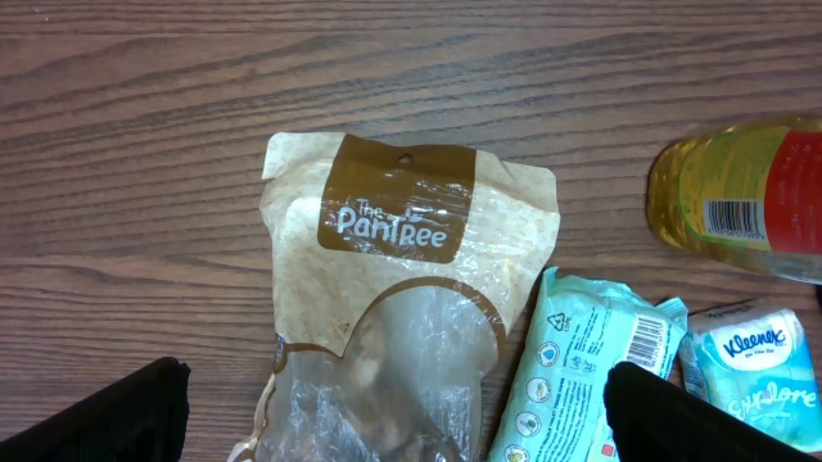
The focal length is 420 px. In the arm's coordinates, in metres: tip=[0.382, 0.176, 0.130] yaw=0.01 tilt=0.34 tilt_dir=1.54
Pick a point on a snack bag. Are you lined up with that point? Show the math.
Snack bag: pixel (412, 229)
Spot straight below the gripper: (405, 279)
Offset right in the picture ≈ 0.003 m
Offset up in the picture ≈ 0.026 m
Picture right, in the arm's axes = (cos(yaw), sin(yaw)) = (cos(0.01), sin(0.01)) = (1.000, 0.010)
Picture up, in the arm's axes = (-sin(yaw), cos(yaw)) = (-0.010, 1.000)
Move = offset right * picture right + offset up * picture up = 0.003 * (1.000, 0.010) + 0.026 * (-0.010, 1.000) = (0.003, 0.026) m
Goal = tip + move = (0.382, 0.176) + (0.003, 0.026) = (0.385, 0.202) m
Length of the move = sqrt(0.003^2 + 0.026^2) = 0.026 m
Lined up (within 0.02 m)? 0.026 >= 0.02, so no
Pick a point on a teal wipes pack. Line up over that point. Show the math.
Teal wipes pack: pixel (597, 327)
Spot straight below the gripper: (405, 279)
Offset right in the picture ≈ 0.099 m
Offset up in the picture ≈ -0.025 m
Picture right, in the arm's axes = (cos(yaw), sin(yaw)) = (cos(0.01), sin(0.01)) = (1.000, 0.010)
Picture up, in the arm's axes = (-sin(yaw), cos(yaw)) = (-0.010, 1.000)
Move = offset right * picture right + offset up * picture up = 0.099 * (1.000, 0.010) + (-0.025) * (-0.010, 1.000) = (0.099, -0.024) m
Goal = tip + move = (0.382, 0.176) + (0.099, -0.024) = (0.481, 0.152) m
Length of the move = sqrt(0.099^2 + (-0.024)^2) = 0.102 m
Lined up before the move (within 0.02 m)? 0.102 >= 0.02, so no
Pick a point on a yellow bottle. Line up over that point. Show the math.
Yellow bottle: pixel (735, 188)
Spot straight below the gripper: (405, 279)
Offset right in the picture ≈ 0.131 m
Offset up in the picture ≈ 0.046 m
Picture right, in the arm's axes = (cos(yaw), sin(yaw)) = (cos(0.01), sin(0.01)) = (1.000, 0.010)
Picture up, in the arm's axes = (-sin(yaw), cos(yaw)) = (-0.010, 1.000)
Move = offset right * picture right + offset up * picture up = 0.131 * (1.000, 0.010) + 0.046 * (-0.010, 1.000) = (0.131, 0.047) m
Goal = tip + move = (0.382, 0.176) + (0.131, 0.047) = (0.513, 0.223) m
Length of the move = sqrt(0.131^2 + 0.047^2) = 0.139 m
Lined up before the move (within 0.02 m)? 0.139 >= 0.02, so no
